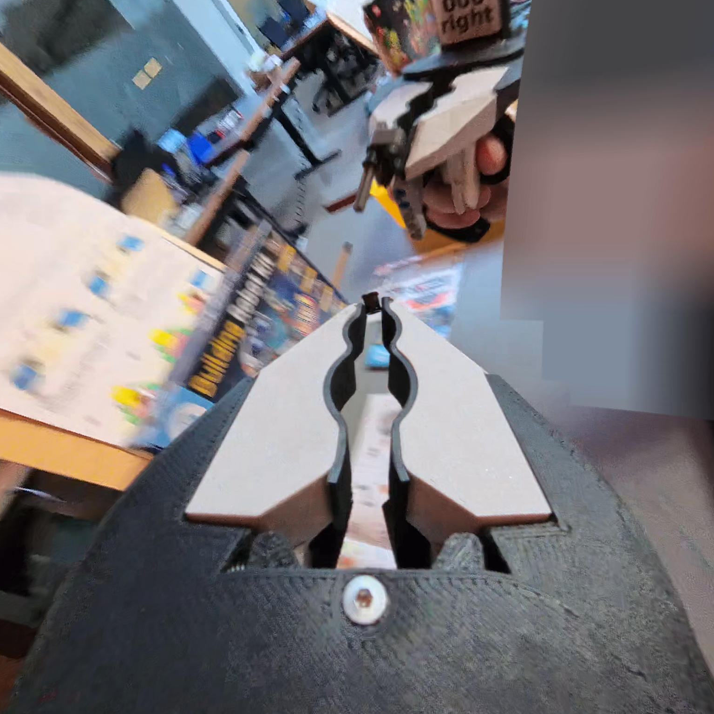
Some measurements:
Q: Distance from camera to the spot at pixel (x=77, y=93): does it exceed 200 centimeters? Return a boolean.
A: True
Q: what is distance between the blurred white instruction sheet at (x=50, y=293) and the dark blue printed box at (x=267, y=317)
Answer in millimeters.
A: It's about 244 millimeters.
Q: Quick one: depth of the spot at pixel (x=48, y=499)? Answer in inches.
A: About 82.6 inches from the camera.
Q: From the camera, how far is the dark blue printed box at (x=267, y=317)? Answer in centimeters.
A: I'd estimate 48.3 centimeters.
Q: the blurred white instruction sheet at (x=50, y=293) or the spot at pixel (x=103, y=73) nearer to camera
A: The blurred white instruction sheet at (x=50, y=293) is closer.
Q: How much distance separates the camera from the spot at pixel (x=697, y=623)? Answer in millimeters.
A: I'd say 250 millimeters.
